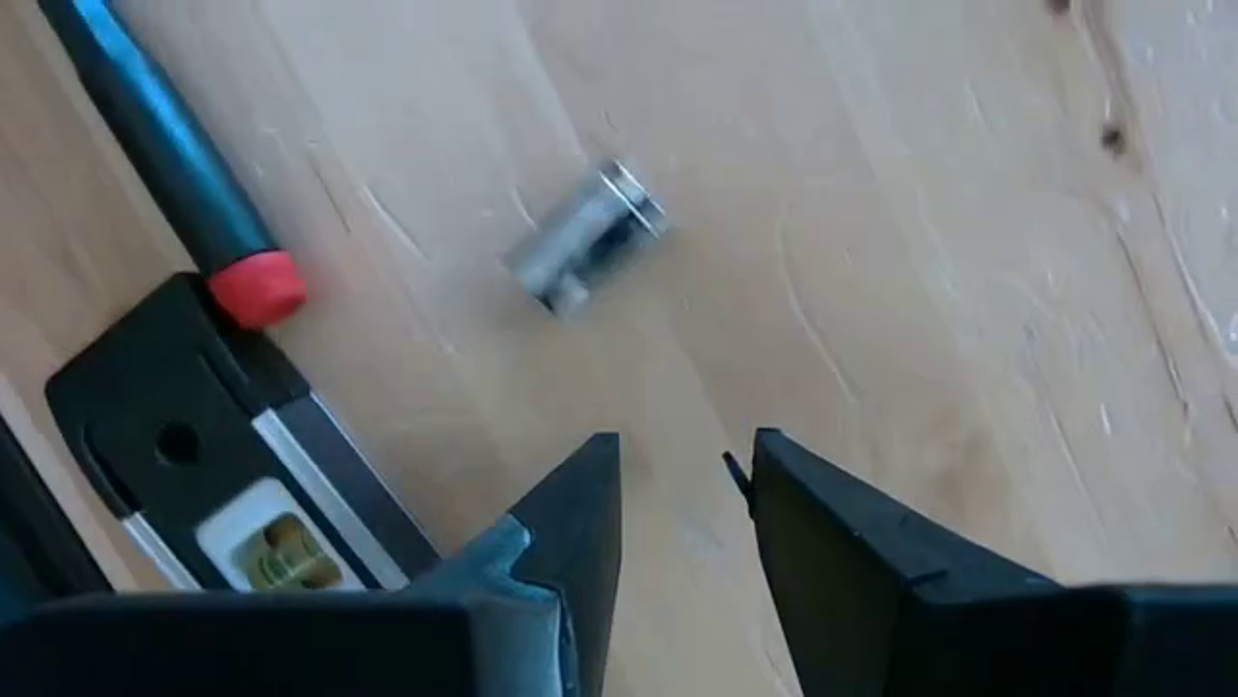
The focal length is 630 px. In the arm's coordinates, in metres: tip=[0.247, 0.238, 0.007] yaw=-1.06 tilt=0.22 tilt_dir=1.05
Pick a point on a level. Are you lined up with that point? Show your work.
Level: at (211, 455)
Going straight down, the gripper lands at: (693, 431)
Error right in the picture ≈ -0.091 m
Error up in the picture ≈ -0.003 m
Picture right, in the arm's axes = (cos(yaw), sin(yaw)) = (cos(-1.06), sin(-1.06)) = (0.489, -0.872)
Picture up, in the arm's axes = (-sin(yaw), cos(yaw)) = (0.872, 0.489)
Move = error right × picture right + error up × picture up = -0.091 × (0.489, -0.872) + (-0.003) × (0.872, 0.489) = (-0.047, 0.078) m
New position = tip + move = (0.247, 0.238) + (-0.047, 0.078) = (0.200, 0.316) m
Distance to move = √((-0.047)² + 0.078²) = 0.091 m
Lined up (within 0.02 m)? 0.091 ≥ 0.02, so no
